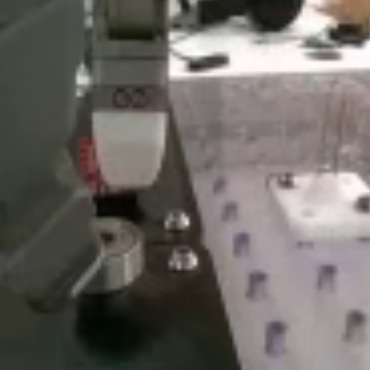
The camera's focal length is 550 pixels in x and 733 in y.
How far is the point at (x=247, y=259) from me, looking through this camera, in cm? 19.4
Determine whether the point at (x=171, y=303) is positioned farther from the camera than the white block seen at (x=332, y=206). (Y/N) N
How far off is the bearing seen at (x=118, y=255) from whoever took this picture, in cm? 14.6
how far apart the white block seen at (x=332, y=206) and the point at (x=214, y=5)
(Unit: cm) 83.7
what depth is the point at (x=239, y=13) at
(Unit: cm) 101.6
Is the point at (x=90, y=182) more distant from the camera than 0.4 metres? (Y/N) N
